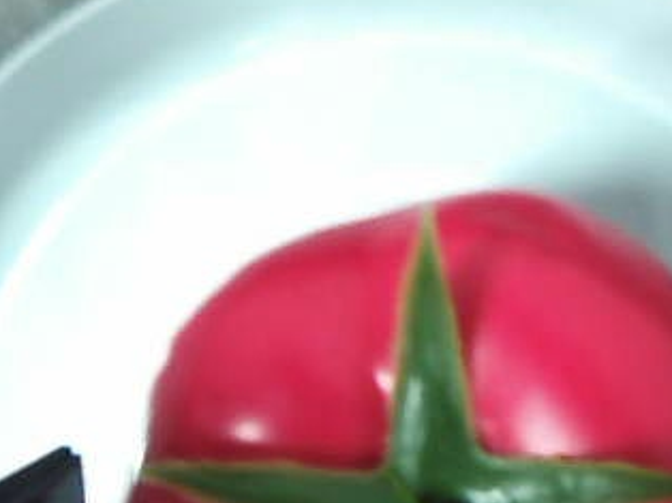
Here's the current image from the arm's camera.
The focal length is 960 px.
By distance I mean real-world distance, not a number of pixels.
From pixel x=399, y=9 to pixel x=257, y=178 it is 3.7 centimeters.
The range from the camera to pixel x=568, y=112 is 15.1 centimeters.
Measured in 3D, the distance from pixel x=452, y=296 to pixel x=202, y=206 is 7.9 centimeters.
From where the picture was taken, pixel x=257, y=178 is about 16.4 centimeters away.
